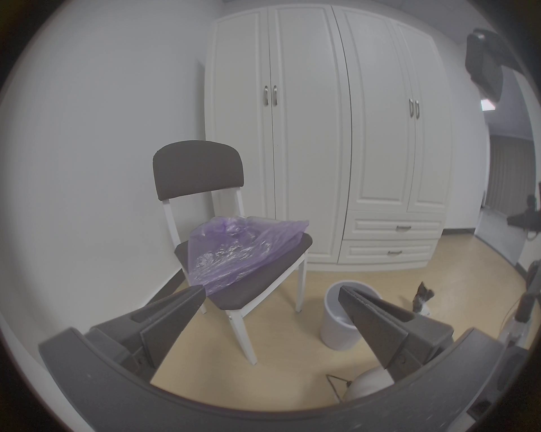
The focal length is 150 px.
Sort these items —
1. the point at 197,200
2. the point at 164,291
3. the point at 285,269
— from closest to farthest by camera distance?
1. the point at 285,269
2. the point at 164,291
3. the point at 197,200

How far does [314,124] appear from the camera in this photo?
627 mm

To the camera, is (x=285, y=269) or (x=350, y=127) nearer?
(x=285, y=269)

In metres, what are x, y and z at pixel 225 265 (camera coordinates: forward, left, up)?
(0.307, 0.099, -0.110)

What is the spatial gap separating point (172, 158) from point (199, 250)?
34.0 cm

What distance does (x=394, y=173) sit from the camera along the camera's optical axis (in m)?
0.619

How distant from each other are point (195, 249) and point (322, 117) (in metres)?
0.776

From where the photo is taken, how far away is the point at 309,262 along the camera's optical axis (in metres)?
0.914

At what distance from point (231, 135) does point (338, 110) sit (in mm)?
576

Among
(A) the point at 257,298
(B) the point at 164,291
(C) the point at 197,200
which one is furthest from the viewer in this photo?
(C) the point at 197,200

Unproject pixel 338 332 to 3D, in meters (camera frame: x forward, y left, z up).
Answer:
(0.386, -0.236, -0.400)

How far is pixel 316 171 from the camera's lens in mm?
707

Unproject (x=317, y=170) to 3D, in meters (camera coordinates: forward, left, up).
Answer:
(0.704, -0.244, 0.238)

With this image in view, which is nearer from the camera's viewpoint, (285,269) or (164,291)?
(285,269)

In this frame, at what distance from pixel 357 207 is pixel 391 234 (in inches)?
12.16

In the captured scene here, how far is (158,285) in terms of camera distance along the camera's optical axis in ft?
2.147

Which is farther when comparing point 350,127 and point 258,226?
point 350,127

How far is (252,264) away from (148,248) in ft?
2.225

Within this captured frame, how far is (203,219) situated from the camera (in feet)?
3.581

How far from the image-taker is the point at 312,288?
79.7cm

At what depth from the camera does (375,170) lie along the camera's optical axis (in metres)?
0.640

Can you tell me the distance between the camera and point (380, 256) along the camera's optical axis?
2.608 ft

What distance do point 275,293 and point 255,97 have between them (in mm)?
1083
